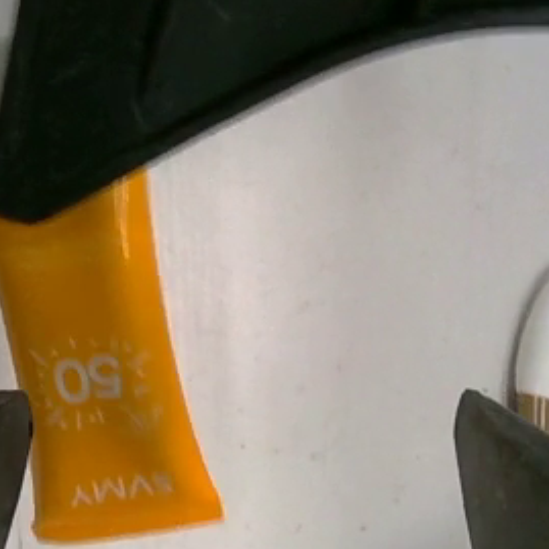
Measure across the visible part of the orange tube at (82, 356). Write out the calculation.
True size ~ 3.2 cm
Edge pixels: (17, 369), (168, 340)
Apparent size = sqrt((168 - 17)**2 + (369 - 340)**2) = 154 px
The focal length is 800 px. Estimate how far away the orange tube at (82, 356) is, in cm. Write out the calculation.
Distance = focal length * true size / apparent size = 800 * 3.2 / 154 = 16.6 cm
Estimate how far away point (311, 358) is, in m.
0.338
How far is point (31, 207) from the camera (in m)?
0.146
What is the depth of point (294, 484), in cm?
33.9
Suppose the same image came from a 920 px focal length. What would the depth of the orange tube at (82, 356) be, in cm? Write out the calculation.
Distance = focal length * true size / apparent size = 920 * 3.2 / 154 = 19.1 cm
